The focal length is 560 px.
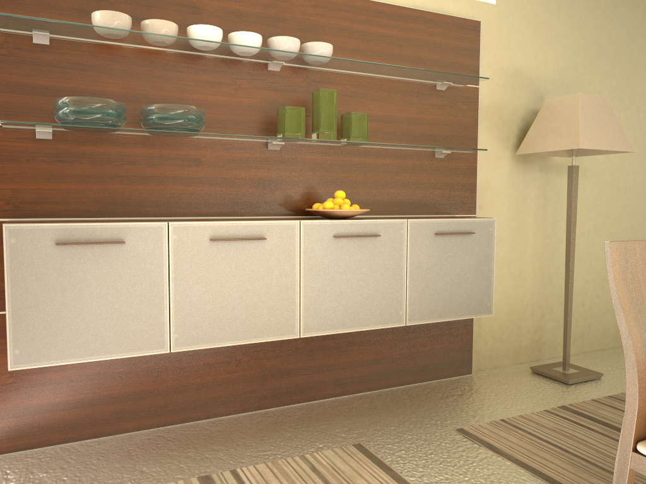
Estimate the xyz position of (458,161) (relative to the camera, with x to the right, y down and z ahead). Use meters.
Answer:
(0.85, -0.51, 3.49)

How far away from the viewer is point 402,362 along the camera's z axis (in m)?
3.40

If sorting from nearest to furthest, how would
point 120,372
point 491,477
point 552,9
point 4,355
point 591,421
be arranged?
point 491,477, point 4,355, point 120,372, point 591,421, point 552,9

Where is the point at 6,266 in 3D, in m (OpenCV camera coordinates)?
(-1.20, 0.09, 2.13)

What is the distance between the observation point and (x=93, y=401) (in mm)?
2627

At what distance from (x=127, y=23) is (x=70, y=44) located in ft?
0.99

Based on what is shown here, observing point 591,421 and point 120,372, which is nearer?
point 120,372

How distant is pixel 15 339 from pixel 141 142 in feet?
3.38

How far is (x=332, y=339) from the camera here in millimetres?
3174

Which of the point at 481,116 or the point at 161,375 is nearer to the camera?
the point at 161,375

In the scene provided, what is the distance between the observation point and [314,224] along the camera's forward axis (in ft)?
8.84

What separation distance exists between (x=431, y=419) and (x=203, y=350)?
1229 millimetres

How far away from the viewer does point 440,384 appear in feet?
11.4

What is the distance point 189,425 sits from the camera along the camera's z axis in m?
2.82

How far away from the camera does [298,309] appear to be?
8.81ft

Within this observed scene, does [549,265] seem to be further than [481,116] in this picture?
Yes

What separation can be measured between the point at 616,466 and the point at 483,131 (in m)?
2.44

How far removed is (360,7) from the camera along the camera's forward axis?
10.2 feet

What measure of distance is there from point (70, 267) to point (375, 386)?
1.87 metres

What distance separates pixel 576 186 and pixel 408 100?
1.24 meters

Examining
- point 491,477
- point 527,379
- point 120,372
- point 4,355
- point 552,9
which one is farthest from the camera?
point 552,9

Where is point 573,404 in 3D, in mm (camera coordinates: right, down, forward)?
(1398, 906, 3120)

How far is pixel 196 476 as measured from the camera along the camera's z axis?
2294 millimetres
